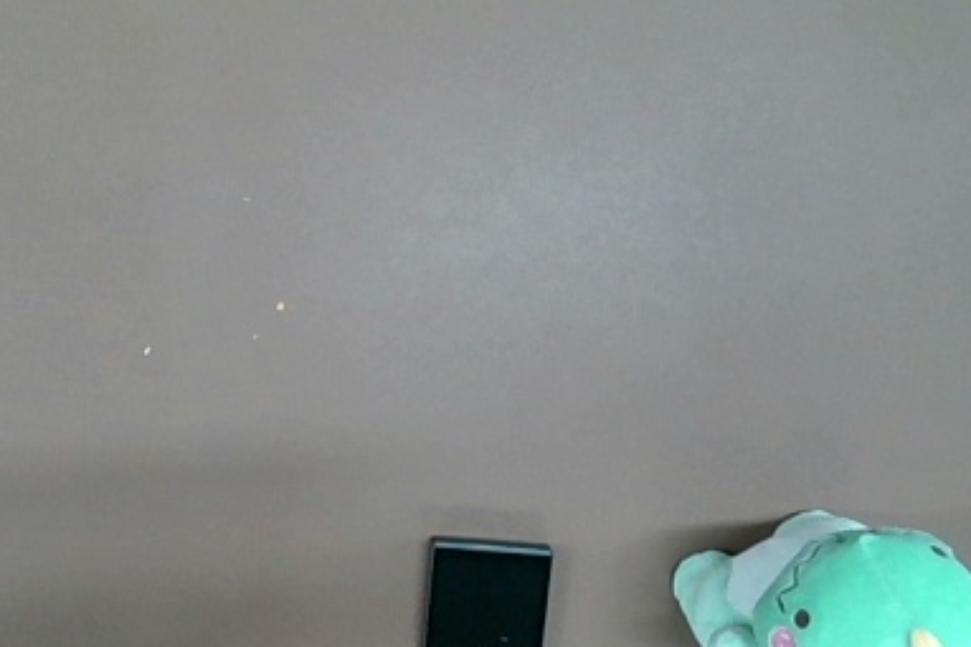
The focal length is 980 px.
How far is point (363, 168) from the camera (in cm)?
55.8
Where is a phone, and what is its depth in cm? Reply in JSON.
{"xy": [488, 607], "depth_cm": 58.5}
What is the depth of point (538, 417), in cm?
57.8
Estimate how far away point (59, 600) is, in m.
0.60
